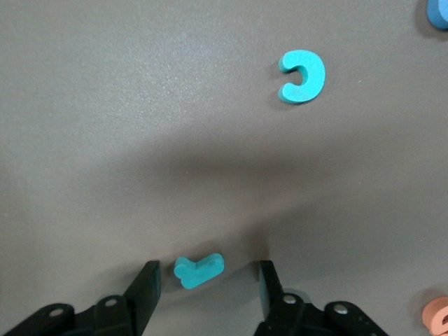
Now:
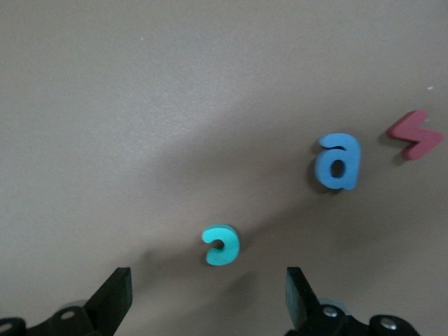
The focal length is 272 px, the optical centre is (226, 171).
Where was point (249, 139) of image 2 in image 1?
out of view
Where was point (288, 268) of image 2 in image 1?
on the gripper
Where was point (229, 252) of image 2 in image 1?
[312, 87]
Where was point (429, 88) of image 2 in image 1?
out of view
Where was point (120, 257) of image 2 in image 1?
[167, 78]
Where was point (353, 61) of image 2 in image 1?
out of view
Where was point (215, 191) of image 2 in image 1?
[305, 9]
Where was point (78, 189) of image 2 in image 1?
out of view
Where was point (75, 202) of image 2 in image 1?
out of view
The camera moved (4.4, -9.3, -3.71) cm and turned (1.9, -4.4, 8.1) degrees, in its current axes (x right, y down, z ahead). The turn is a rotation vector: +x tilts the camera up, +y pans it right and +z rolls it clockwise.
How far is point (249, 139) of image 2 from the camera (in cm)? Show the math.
In image 1: out of view, so can't triangulate
Depth by eye: about 16.5 cm
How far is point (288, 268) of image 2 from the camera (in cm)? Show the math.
In image 1: it moves with the camera, so can't triangulate
Depth by eye: about 14.6 cm
